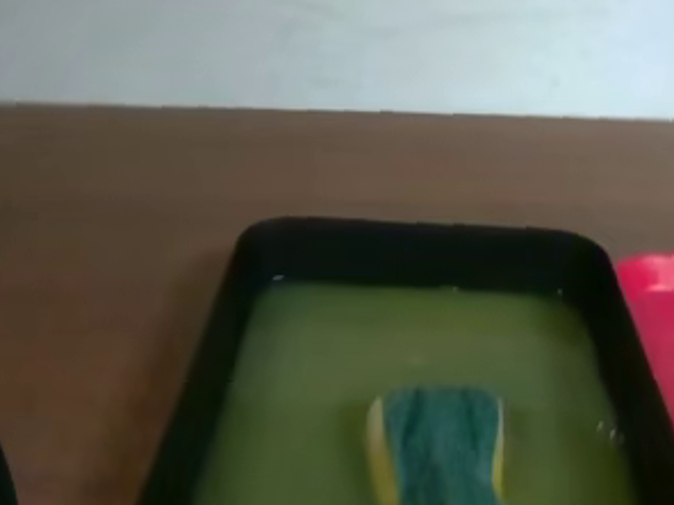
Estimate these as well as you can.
From the viewpoint of this photo, point x=515, y=151 is 0.56 metres away.
The depth offset of point x=529, y=155 relative to point x=201, y=290 is 0.14 metres.
Checking point x=342, y=299 against point x=650, y=503, the one with less depth is point x=650, y=503.
The distance of point x=201, y=290 from point x=650, y=503 is about 0.25 metres.
